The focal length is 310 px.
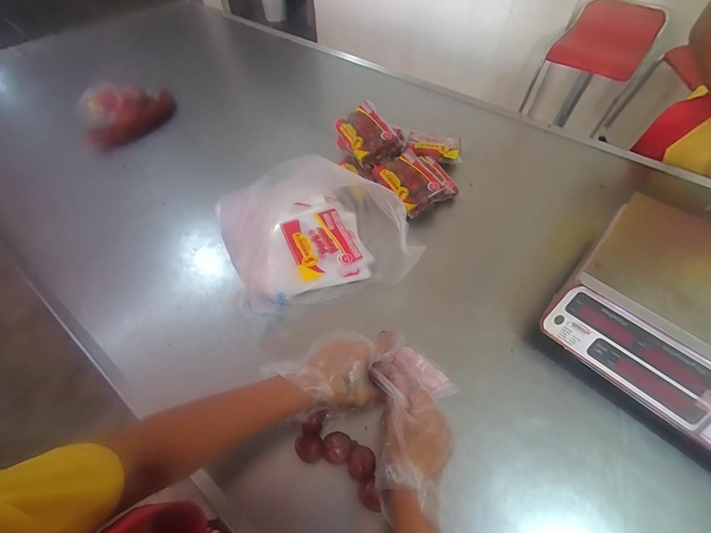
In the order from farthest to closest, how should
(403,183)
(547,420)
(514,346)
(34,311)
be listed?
(34,311) > (403,183) > (514,346) > (547,420)

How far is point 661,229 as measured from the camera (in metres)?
0.501

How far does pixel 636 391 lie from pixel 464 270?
0.298m

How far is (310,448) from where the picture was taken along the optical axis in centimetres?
38.8

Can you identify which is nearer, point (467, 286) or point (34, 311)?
point (467, 286)

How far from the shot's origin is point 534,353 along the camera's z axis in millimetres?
494

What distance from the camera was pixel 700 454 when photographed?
0.402m

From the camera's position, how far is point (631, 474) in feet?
1.309

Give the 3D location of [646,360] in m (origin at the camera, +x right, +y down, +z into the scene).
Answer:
(0.393, 0.127, 0.415)

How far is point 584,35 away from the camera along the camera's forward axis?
4.400ft

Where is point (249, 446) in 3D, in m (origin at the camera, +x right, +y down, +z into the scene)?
(-0.163, 0.277, 0.473)

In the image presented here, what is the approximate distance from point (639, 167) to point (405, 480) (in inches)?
39.74

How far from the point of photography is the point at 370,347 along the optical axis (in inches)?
16.34

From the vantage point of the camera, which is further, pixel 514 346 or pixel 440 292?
pixel 440 292

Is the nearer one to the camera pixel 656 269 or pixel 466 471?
pixel 466 471

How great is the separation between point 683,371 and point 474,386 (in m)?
0.258

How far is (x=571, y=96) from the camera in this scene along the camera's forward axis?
5.104ft

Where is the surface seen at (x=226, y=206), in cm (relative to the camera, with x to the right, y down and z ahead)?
(-24.8, -11.5, 59.3)

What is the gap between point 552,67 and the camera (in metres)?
1.711

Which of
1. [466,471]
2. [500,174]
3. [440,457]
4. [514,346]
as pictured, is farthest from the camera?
[500,174]

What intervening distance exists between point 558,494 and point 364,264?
419mm

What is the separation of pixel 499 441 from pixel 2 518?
47.8 cm

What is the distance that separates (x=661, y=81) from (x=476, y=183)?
1406 millimetres
